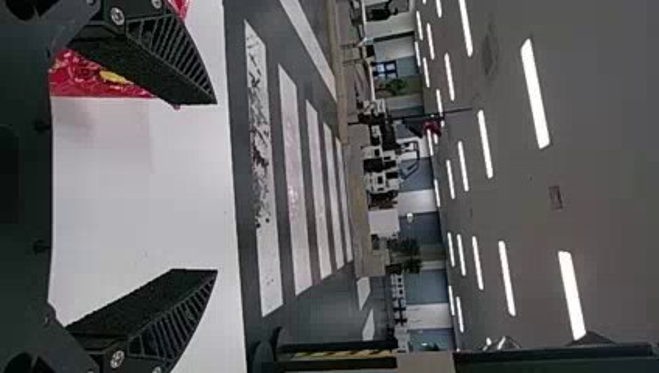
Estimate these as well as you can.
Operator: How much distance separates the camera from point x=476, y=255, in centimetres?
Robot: Approximately 795.4 cm
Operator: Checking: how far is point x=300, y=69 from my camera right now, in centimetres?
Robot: Approximately 413.6 cm
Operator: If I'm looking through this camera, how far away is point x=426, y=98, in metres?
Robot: Approximately 13.299 m
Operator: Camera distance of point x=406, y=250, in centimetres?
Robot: Approximately 1411.4 cm
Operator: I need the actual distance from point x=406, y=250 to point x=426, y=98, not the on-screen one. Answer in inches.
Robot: Approximately 246.3 in
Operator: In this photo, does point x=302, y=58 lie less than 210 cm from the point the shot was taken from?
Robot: No
